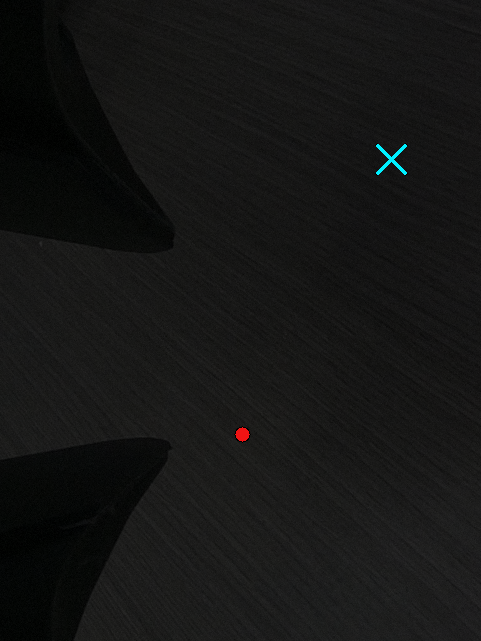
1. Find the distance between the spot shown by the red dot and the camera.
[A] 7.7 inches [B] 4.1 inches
A
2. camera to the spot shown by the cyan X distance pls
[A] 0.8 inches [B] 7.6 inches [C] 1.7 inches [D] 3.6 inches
B
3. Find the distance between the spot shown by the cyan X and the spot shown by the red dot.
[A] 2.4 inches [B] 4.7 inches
B
